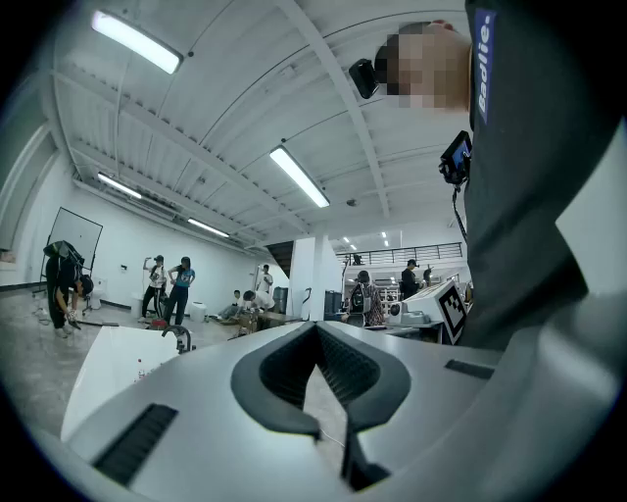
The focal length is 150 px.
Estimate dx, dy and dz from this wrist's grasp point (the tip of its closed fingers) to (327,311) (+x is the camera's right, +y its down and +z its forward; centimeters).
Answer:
(36.3, 153.4, 358.5)

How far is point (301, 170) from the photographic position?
5.566 ft

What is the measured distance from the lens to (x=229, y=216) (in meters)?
3.616

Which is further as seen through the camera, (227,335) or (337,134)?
(227,335)

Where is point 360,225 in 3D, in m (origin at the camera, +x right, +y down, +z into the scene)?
(1.021, -0.541, 3.144)

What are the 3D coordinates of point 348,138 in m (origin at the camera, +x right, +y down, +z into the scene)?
(0.425, -1.367, 1.533)

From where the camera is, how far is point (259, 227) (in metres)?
4.272

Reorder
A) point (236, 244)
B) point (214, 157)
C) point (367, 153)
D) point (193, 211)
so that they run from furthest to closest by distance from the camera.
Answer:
1. point (236, 244)
2. point (193, 211)
3. point (214, 157)
4. point (367, 153)

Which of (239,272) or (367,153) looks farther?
(239,272)

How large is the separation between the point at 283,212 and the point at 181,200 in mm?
2465

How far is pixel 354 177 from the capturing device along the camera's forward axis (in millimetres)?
2176

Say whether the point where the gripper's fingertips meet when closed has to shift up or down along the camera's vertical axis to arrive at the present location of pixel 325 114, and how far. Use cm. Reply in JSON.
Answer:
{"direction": "up", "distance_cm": 152.9}

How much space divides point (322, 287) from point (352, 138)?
9.301 ft

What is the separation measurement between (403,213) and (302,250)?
2823 millimetres

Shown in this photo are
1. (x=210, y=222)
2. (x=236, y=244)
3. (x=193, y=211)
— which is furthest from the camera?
(x=236, y=244)

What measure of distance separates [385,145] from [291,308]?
3912mm

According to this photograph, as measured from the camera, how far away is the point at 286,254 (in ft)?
16.631

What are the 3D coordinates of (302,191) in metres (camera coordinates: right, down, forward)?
(-0.207, -1.087, 2.616)

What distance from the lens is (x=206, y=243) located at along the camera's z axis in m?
4.516

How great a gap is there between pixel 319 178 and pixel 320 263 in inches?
72.23

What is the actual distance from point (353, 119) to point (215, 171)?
2016 millimetres

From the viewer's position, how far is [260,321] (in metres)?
3.622

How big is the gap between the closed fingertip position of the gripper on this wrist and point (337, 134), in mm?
2022

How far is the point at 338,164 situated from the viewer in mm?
1944

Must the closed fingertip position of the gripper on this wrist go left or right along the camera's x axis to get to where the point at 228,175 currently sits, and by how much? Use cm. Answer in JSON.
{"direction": "left", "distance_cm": 134.7}

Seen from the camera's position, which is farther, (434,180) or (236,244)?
(236,244)

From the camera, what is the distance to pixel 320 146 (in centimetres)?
168.5
